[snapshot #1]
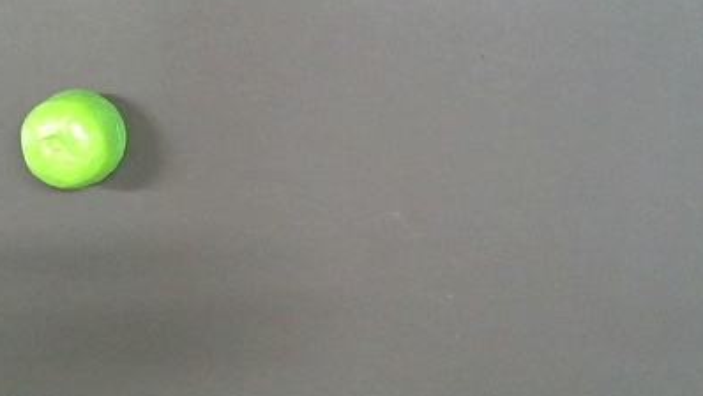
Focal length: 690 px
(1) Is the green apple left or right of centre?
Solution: Left
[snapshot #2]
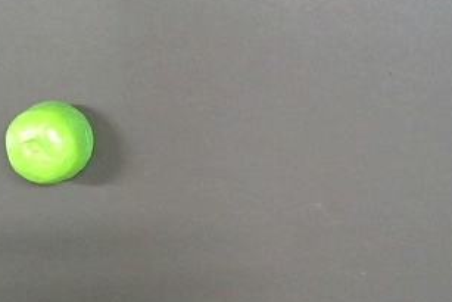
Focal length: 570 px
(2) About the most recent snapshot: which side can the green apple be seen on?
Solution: Left
